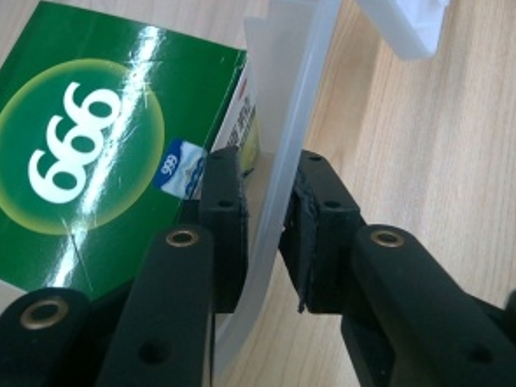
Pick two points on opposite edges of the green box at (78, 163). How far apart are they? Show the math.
Physical span ≈ 8.2 cm
Opposite edges: (10, 283), (156, 28)
Apparent span = sqrt((156 - 10)^2 + (283 - 28)^2) = 294 px
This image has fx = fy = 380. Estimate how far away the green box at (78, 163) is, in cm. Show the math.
Depth = focal length * physical span / apparent span = 380 * 8.2 / 294 = 10.6 cm
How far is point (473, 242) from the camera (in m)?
0.164
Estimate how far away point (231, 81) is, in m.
0.107
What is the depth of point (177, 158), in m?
0.102
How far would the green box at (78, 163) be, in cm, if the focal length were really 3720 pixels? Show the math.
Depth = focal length * physical span / apparent span = 3720 * 8.2 / 294 = 103.8 cm
